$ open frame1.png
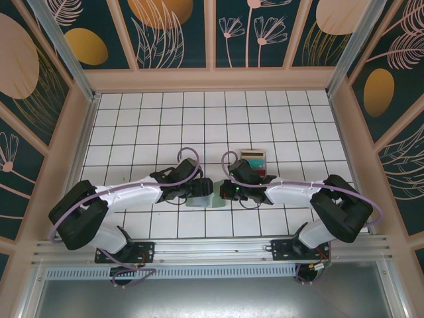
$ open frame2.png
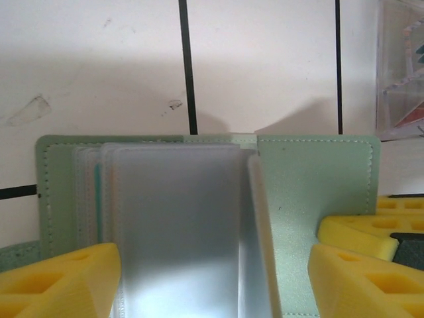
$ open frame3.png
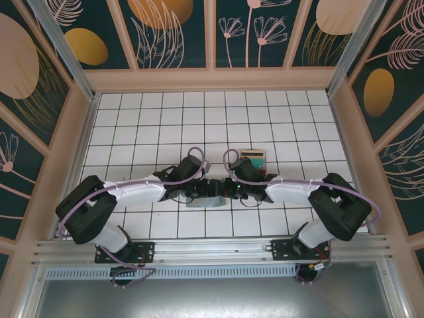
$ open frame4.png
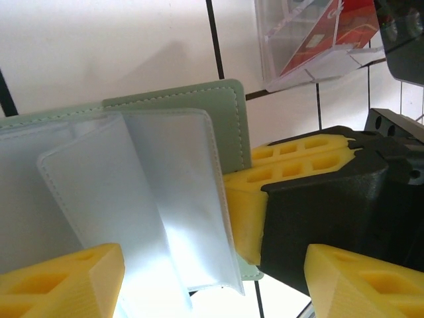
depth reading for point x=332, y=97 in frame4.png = 0.226 m
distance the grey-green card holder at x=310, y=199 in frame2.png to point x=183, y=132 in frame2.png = 0.074 m
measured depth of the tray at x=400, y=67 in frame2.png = 0.166 m
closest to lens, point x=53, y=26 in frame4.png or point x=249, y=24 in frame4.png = Point x=53, y=26 in frame4.png
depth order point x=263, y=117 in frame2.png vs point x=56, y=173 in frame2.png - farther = Point x=263, y=117 in frame2.png
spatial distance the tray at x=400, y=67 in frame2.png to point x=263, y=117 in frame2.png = 0.104 m
